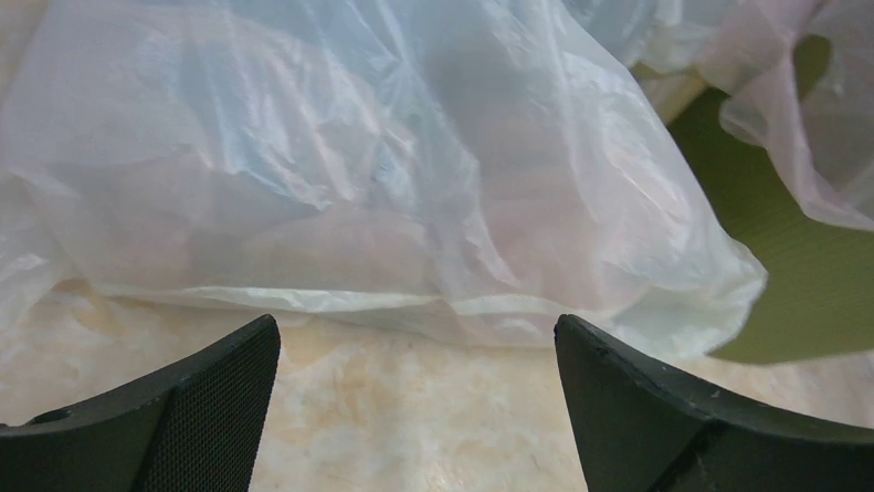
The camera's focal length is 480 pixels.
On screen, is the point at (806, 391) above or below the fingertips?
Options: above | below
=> below
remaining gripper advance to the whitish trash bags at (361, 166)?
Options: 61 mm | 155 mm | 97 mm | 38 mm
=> 61 mm
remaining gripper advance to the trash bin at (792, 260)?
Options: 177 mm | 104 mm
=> 104 mm
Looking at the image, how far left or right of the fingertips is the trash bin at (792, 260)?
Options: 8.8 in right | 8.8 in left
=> 8.8 in right
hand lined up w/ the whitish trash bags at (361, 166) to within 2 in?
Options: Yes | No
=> Yes
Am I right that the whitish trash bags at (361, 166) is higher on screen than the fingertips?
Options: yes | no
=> yes
